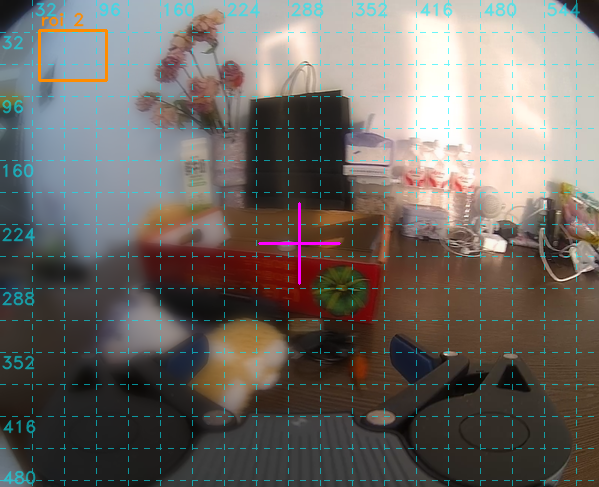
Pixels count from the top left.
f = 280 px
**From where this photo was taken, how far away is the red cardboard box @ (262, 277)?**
30.4 cm

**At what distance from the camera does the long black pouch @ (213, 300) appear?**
23.7 cm

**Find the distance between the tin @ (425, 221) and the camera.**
56.1 cm

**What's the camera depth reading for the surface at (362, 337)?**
27.3 cm

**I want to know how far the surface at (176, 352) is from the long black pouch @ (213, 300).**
14.5 cm

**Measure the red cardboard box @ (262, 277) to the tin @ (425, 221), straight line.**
42.2 cm

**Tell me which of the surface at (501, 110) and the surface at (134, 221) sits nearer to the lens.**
the surface at (501, 110)

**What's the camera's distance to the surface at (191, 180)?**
67.9 cm

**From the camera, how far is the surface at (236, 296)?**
24.9 cm

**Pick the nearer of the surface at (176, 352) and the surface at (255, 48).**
the surface at (176, 352)

